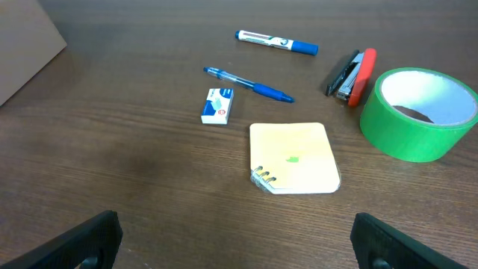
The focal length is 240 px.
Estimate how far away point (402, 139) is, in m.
0.23
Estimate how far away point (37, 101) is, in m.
0.35
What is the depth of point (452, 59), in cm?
34.2
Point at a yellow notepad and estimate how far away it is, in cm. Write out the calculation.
Location: (294, 168)
Edge pixels: (251, 159), (333, 157)
Size in pixels = sqrt((333 - 251)^2 + (159 - 157)^2) = 82 px
Physical size: about 8.1 cm
Distance = focal length * physical size / size in pixels = 240 * 8.1 / 82 = 23.7 cm
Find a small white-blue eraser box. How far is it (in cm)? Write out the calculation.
Location: (214, 116)
Edge pixels: (205, 103), (229, 109)
Size in pixels = sqrt((229 - 205)^2 + (109 - 103)^2) = 25 px
Physical size: about 3.1 cm
Distance = focal length * physical size / size in pixels = 240 * 3.1 / 25 = 29.8 cm
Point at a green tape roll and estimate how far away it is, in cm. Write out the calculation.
Location: (411, 96)
Edge pixels: (399, 158), (440, 73)
Size in pixels = sqrt((440 - 399)^2 + (158 - 73)^2) = 94 px
Physical size: about 9.8 cm
Distance = focal length * physical size / size in pixels = 240 * 9.8 / 94 = 25.0 cm
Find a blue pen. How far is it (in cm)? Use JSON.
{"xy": [261, 89], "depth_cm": 31.7}
